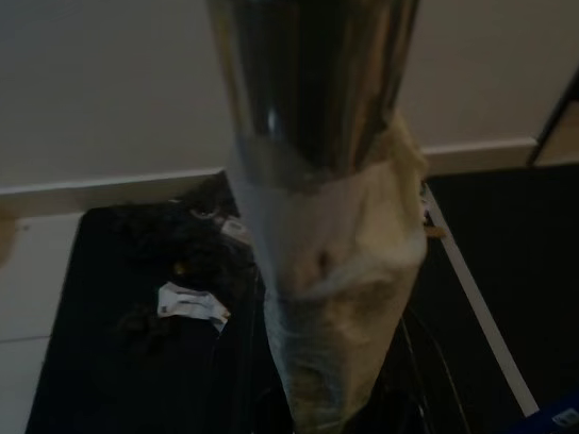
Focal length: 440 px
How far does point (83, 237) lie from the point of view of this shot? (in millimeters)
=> About 905 mm.
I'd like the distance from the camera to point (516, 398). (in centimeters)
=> Somewhere near 69.8 cm.
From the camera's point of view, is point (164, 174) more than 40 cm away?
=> Yep
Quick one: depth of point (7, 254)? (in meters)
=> 0.886 m.
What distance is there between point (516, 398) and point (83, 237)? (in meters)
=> About 0.862 m apart.
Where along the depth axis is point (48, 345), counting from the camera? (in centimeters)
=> I'd estimate 75.8 cm.
